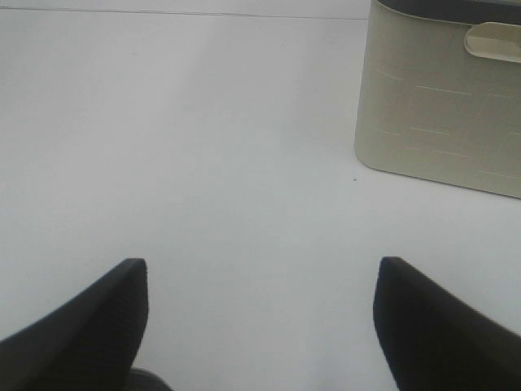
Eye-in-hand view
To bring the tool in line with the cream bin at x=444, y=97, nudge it right.
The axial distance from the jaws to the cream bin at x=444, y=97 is 254 mm.
